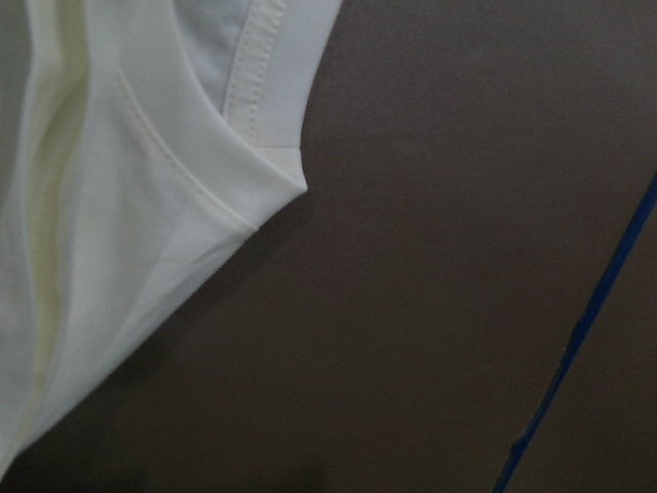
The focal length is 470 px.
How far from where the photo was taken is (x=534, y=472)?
0.248 metres

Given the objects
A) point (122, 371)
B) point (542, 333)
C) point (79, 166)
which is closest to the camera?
point (79, 166)

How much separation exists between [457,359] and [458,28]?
0.139 m

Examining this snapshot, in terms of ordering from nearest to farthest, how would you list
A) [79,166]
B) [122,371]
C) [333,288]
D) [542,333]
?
[79,166] < [122,371] < [333,288] < [542,333]

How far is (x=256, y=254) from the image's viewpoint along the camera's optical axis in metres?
0.171

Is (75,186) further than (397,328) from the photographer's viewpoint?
No

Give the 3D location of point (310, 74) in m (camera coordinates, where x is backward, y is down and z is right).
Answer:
(-0.163, -0.059, -0.007)

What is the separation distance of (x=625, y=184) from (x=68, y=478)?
26.5 centimetres

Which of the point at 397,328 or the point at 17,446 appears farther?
the point at 397,328

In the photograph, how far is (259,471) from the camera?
0.191m

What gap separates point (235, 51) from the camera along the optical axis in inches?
5.95

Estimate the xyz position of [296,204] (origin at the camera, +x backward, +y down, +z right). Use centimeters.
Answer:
(-17.2, -1.5, -1.2)

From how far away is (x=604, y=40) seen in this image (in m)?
0.205

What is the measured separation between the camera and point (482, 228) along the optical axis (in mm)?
203

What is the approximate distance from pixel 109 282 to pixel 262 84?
0.081m

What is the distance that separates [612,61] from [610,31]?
13mm

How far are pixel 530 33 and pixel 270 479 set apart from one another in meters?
0.209

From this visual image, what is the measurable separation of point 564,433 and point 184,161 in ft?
0.766

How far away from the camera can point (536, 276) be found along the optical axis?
220 mm

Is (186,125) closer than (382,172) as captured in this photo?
Yes

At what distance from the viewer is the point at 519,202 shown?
0.681 ft

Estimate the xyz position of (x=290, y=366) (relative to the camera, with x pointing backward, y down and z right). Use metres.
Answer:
(-0.186, 0.047, -0.016)

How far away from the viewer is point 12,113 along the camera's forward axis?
0.134m
